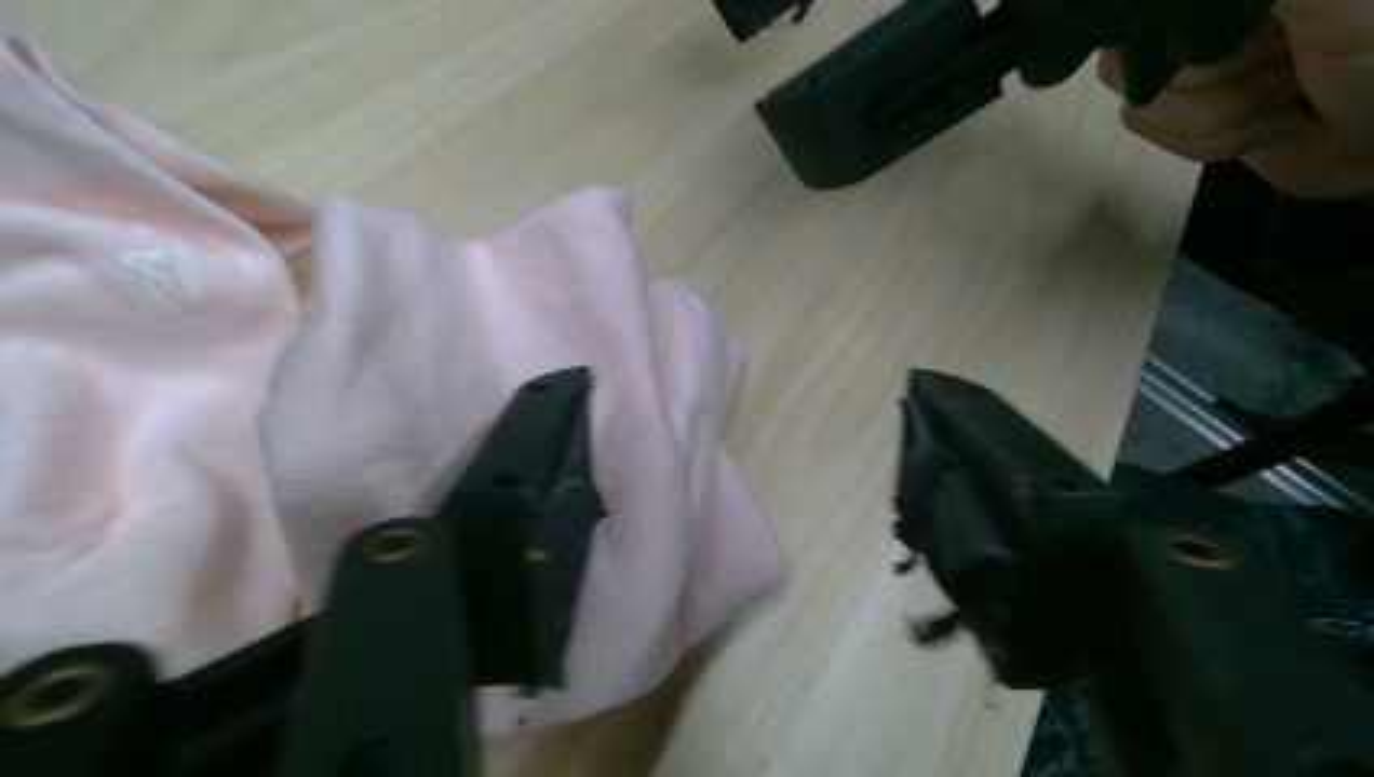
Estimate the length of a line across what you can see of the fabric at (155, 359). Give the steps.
Real size ~ 8.6 cm
Opposite edges: (155, 131), (155, 645)
Apparent size = 645 - 131 = 514 px
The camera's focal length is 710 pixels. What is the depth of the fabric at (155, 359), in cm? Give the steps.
Depth = focal length * real size / apparent size = 710 * 8.6 / 514 = 11.9 cm
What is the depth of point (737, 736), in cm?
12.8
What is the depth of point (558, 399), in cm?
8.7
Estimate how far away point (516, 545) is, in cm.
6.9
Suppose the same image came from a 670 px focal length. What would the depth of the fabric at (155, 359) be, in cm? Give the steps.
Depth = focal length * real size / apparent size = 670 * 8.6 / 514 = 11.2 cm
